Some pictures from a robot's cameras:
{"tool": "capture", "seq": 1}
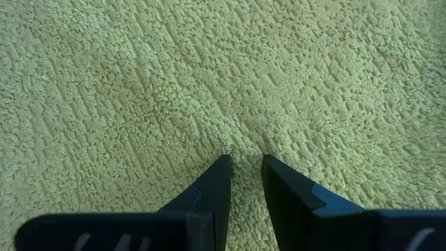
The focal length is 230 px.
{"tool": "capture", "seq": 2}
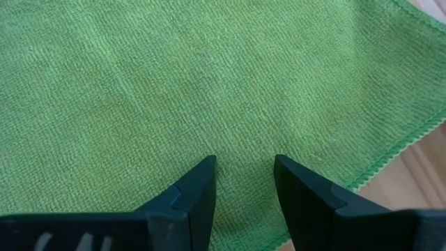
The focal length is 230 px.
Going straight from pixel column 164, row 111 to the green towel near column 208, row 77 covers 2.9 centimeters.
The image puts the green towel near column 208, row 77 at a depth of 12.0 centimeters.
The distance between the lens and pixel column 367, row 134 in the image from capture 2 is 11.3 centimeters.
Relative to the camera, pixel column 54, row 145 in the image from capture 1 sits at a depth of 10.3 centimeters.
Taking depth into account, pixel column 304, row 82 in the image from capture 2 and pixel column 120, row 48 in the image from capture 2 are 10.2 centimeters apart.
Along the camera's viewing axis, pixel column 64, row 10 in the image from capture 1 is 11.2 centimeters out.
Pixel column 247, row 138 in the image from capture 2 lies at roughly 11.3 centimeters from the camera.
